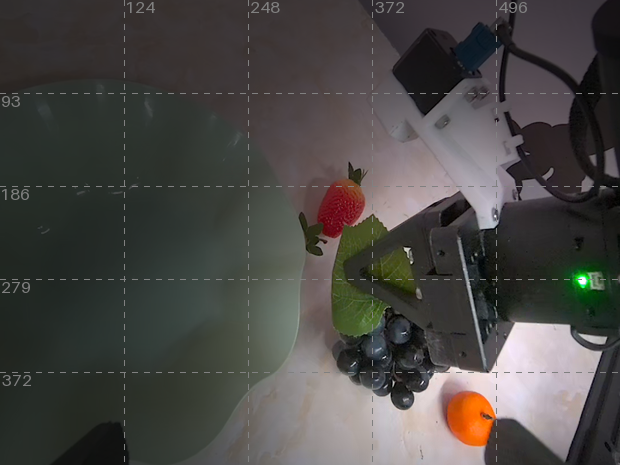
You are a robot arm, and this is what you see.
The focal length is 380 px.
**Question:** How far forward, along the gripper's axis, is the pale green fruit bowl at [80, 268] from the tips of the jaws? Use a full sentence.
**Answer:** Projected onto the approach axis, the distance from the fingertips to the pale green fruit bowl at [80, 268] comes to 0.169 m.

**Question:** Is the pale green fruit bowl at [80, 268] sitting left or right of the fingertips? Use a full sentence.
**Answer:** For alignment with the pale green fruit bowl at [80, 268], the direction of travel is left.

